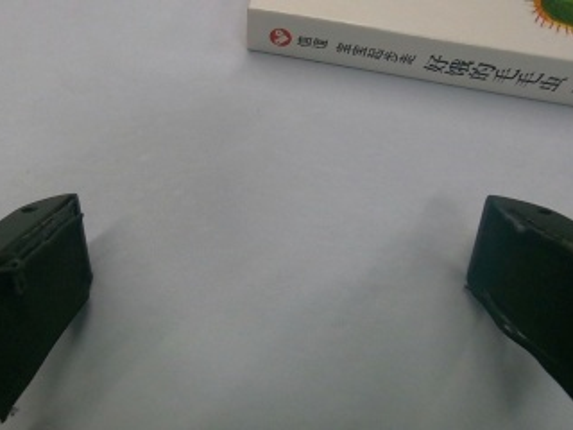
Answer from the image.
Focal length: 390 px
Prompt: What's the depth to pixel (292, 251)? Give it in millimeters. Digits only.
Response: 102

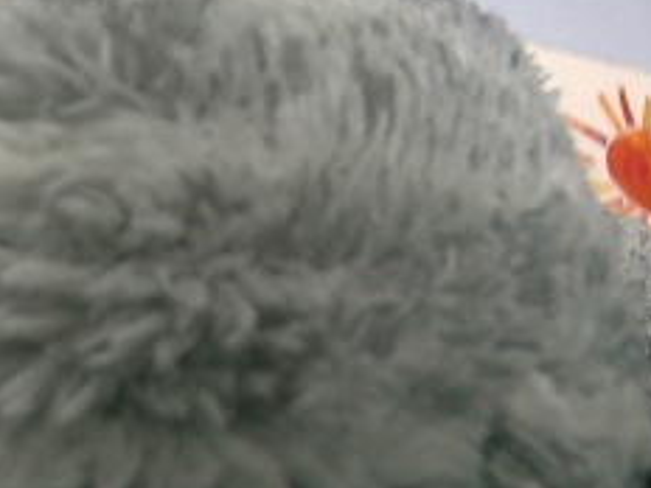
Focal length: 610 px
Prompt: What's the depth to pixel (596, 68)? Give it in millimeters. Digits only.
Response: 171

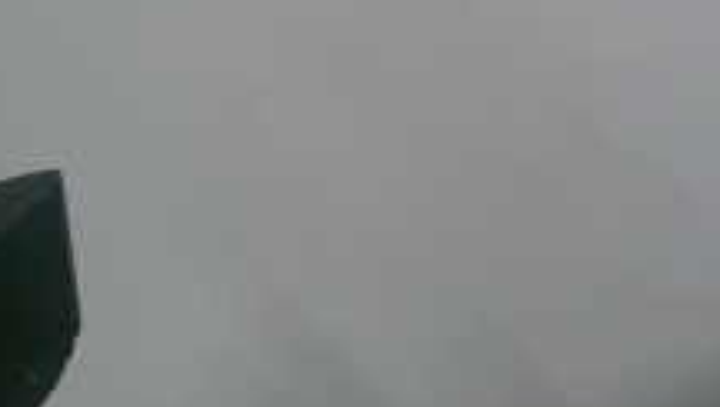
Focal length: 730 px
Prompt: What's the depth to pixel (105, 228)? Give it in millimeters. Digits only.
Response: 208

